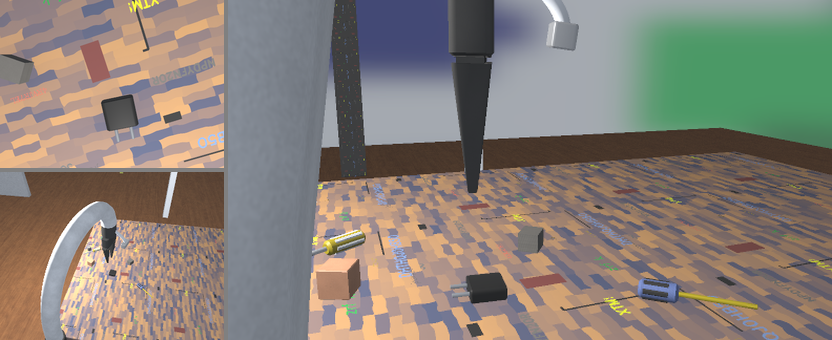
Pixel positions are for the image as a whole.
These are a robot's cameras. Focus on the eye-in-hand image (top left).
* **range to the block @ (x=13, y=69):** 9.1 inches.
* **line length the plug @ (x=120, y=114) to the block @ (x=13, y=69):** 5.3 inches.
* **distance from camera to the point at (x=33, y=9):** 9.6 inches.
